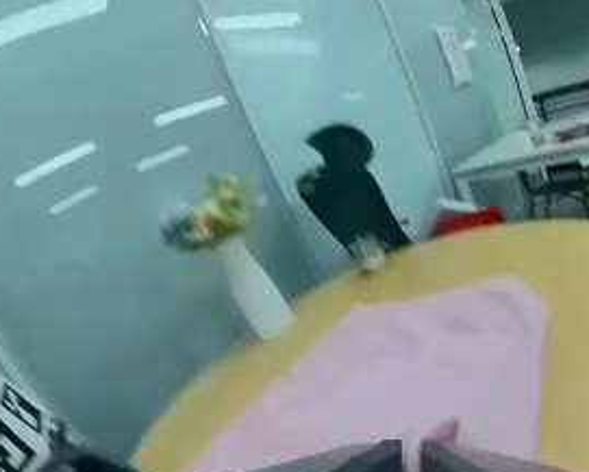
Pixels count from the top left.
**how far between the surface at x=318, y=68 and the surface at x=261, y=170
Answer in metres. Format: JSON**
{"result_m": 0.60}

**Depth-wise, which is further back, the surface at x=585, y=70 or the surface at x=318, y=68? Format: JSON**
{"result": "surface at x=585, y=70"}

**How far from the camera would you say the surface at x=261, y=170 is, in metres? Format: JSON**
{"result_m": 1.34}

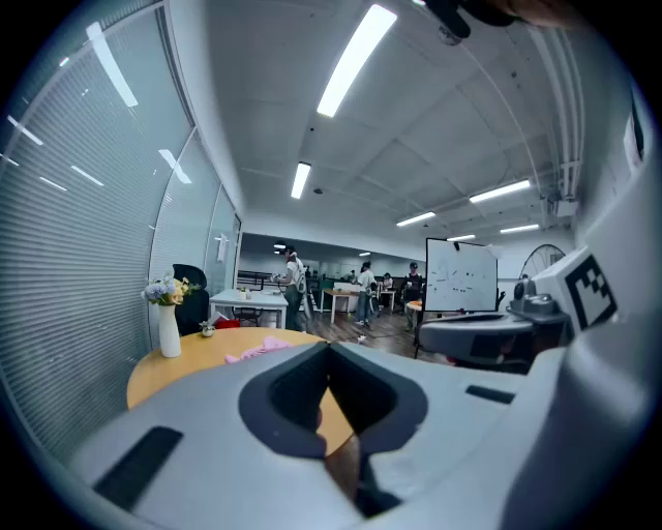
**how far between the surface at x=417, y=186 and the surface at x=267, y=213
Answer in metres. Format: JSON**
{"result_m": 4.08}

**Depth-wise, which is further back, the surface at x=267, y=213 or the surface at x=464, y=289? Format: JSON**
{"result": "surface at x=267, y=213"}

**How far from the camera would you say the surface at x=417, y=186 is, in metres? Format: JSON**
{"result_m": 3.49}

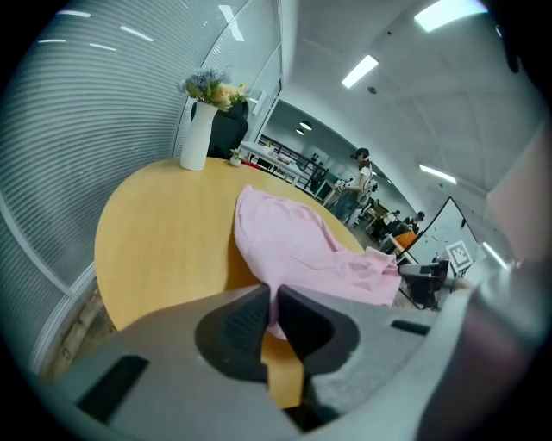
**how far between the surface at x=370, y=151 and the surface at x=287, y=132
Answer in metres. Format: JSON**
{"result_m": 2.72}

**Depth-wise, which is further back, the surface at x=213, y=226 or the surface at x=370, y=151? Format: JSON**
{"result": "surface at x=370, y=151"}

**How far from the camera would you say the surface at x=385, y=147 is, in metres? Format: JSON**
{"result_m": 2.97}

